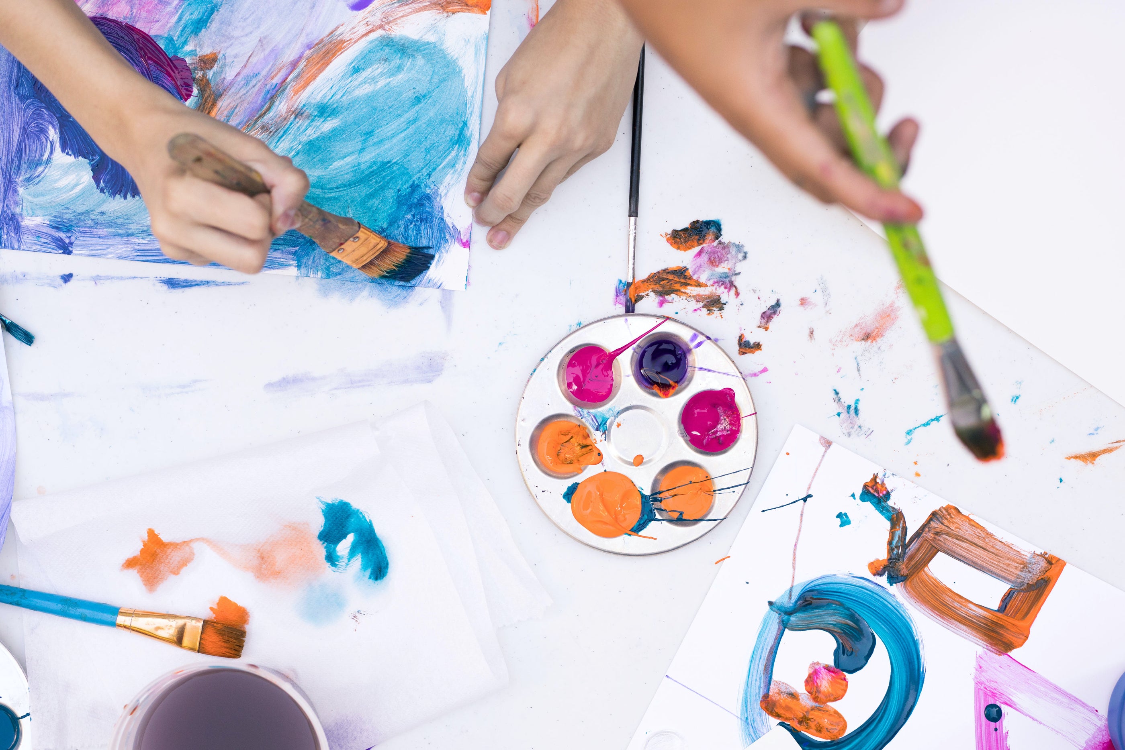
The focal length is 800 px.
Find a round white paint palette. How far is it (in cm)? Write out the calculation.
Location: (637, 430)
Edges: (520, 400), (751, 459)
Size in pixels = sqrt((751 - 520)^2 + (459 - 400)^2) = 238 px
Physical size: about 16.9 cm
Depth = focal length * physical size / size in pixels = 800 * 16.9 / 238 = 56.8 cm
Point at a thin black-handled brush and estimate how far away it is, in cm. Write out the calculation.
Location: (635, 173)
Edges: (628, 310), (641, 45)
Size in pixels = sqrt((641 - 628)^2 + (310 - 45)^2) = 265 px
Physical size: about 19.2 cm
Depth = focal length * physical size / size in pixels = 800 * 19.2 / 265 = 58.0 cm
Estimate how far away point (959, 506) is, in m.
0.59
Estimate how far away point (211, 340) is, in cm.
57.4
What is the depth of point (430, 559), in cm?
56.0
